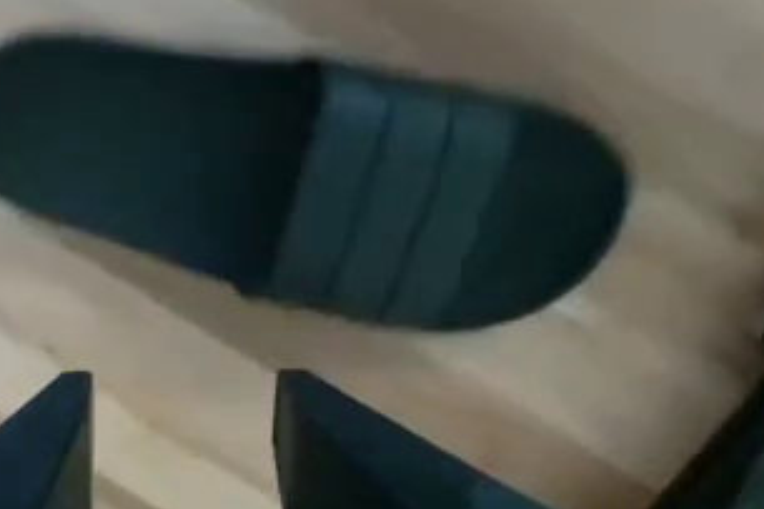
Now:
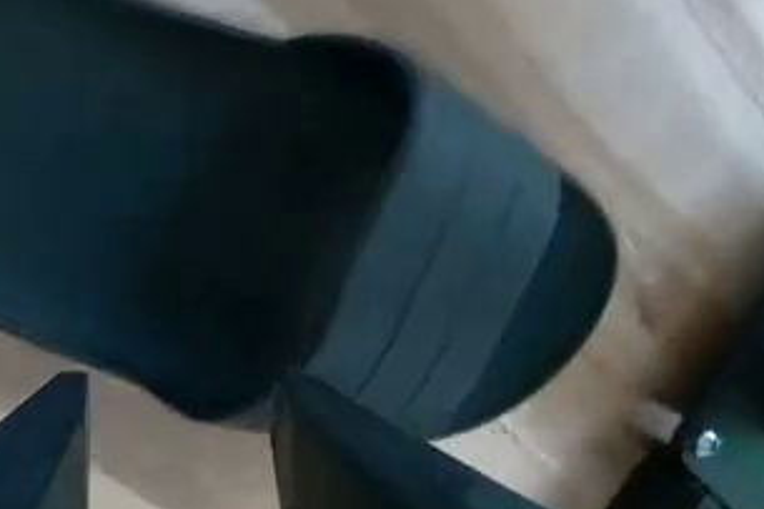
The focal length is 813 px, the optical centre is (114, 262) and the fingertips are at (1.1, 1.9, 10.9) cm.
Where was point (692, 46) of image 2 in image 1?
out of view
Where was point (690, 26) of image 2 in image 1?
out of view
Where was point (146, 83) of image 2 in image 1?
[207, 97]
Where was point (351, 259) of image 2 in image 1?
[292, 203]
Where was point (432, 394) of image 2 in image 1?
[409, 298]
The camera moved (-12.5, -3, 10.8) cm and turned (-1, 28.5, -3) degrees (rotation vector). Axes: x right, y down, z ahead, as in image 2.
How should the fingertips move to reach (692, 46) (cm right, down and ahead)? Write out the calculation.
Same point in image 1: out of view, so can't triangulate
Depth ≈ 27.1 cm
Right of the camera ≈ 19.5 cm
Down from the camera ≈ -7.3 cm
Offset = (right, down, depth) - fingertips = (19.5, -7.3, 27.1) - (1.1, 1.9, 10.9) = (18.4, -9.2, 16.2) cm
Between the fingers? no
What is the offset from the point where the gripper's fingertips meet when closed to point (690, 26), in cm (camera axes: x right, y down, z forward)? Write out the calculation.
Same point in image 1: out of view, so can't triangulate
Depth ≈ 26.9 cm
Right of the camera ≈ 19.3 cm
Down from the camera ≈ -7.9 cm
Offset = (right, down, depth) - fingertips = (19.3, -7.9, 26.9) - (1.1, 1.9, 10.9) = (18.2, -9.8, 16.0) cm
Between the fingers? no
